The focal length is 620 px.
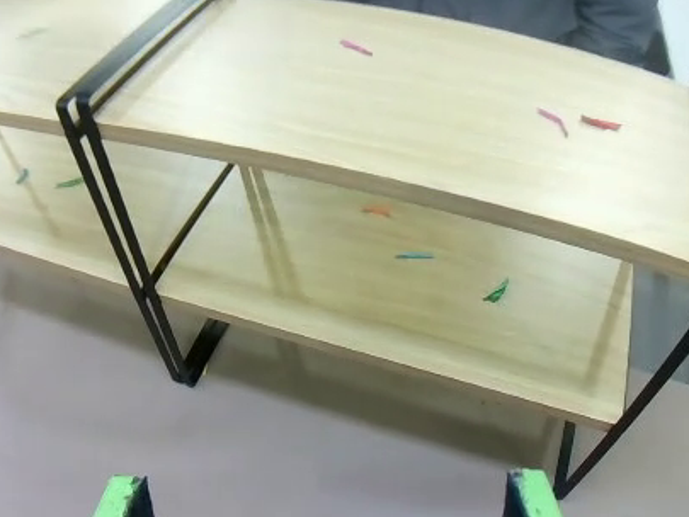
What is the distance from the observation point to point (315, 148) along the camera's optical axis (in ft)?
1.139

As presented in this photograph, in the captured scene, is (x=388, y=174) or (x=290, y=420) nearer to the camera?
(x=388, y=174)

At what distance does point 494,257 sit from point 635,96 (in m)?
0.195

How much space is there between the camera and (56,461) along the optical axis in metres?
0.568

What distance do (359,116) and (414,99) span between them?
39mm

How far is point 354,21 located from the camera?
1.460ft

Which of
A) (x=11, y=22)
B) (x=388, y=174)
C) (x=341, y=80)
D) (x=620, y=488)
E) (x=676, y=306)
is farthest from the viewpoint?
(x=676, y=306)

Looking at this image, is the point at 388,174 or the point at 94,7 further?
the point at 94,7

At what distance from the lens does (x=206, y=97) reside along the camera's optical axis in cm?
38.2

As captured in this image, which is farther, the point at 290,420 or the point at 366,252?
the point at 290,420

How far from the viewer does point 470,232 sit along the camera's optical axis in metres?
0.551

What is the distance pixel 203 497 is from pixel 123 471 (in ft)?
0.291

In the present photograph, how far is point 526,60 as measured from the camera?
16.28 inches

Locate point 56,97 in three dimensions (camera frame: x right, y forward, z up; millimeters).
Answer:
(-202, 396, 118)

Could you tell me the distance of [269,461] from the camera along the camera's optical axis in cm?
57.4

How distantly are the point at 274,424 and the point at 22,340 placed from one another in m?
0.329

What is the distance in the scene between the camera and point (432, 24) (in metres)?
0.440

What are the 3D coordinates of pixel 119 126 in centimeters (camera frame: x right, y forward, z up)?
(-14.0, 36.4, 8.5)

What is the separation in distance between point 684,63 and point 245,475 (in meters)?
1.081

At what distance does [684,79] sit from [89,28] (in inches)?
39.85

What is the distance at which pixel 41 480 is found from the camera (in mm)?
553

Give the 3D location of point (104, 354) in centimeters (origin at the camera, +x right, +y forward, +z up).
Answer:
(-27.1, 65.2, -10.5)

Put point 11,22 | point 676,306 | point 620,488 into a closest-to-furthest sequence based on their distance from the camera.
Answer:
point 11,22
point 620,488
point 676,306
